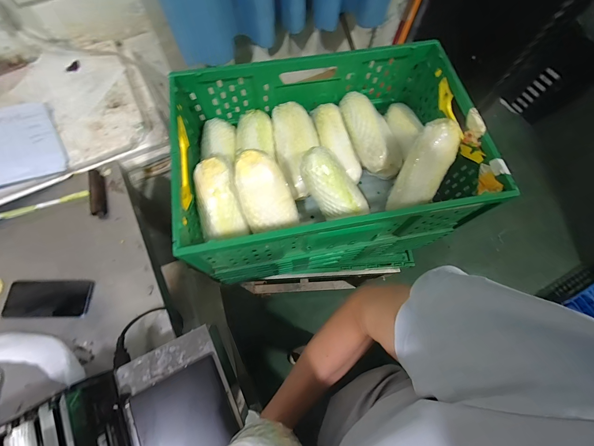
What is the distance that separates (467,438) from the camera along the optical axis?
145mm

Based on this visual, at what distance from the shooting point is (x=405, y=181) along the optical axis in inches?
21.31

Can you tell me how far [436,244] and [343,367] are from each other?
1275 millimetres

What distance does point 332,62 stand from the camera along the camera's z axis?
1.882 ft

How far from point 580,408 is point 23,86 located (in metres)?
1.164

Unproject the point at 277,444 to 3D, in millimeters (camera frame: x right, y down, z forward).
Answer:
(-16, 189, 221)

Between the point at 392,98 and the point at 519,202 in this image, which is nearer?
the point at 392,98

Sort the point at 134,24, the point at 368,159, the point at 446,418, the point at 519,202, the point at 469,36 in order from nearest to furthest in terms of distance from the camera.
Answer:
1. the point at 446,418
2. the point at 368,159
3. the point at 134,24
4. the point at 469,36
5. the point at 519,202

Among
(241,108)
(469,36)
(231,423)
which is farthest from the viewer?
(469,36)

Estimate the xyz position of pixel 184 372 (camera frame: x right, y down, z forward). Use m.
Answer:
(-0.181, 0.241, 0.416)

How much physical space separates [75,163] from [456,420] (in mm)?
841

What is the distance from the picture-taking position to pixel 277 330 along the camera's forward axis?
4.023ft

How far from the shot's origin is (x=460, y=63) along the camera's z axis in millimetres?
1128

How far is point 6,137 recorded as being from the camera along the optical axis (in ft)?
2.040

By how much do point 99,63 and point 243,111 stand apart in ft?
1.507

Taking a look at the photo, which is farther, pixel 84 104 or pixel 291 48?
pixel 291 48

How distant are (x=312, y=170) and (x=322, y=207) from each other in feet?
0.283

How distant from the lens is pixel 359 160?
25.00 inches

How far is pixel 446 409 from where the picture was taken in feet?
0.517

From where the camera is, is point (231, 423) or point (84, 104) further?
point (84, 104)

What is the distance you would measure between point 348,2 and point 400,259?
0.914 metres

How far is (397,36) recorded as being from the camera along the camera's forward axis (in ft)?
3.589

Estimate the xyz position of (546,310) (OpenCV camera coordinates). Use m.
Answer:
(0.149, 0.052, 0.155)
